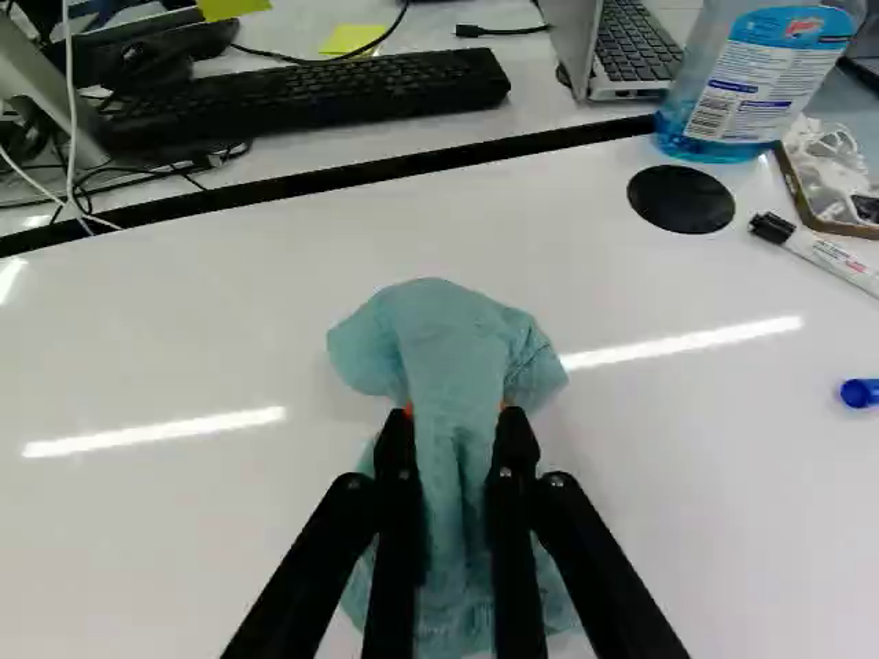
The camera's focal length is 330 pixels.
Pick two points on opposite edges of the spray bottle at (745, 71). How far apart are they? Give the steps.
Real size ~ 10.9 cm
Opposite edges: (686, 46), (810, 99)
Apparent size = sqrt((810 - 686)**2 + (99 - 46)**2) = 135 px
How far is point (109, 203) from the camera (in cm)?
31.9
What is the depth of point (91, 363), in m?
0.236
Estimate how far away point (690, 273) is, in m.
0.248
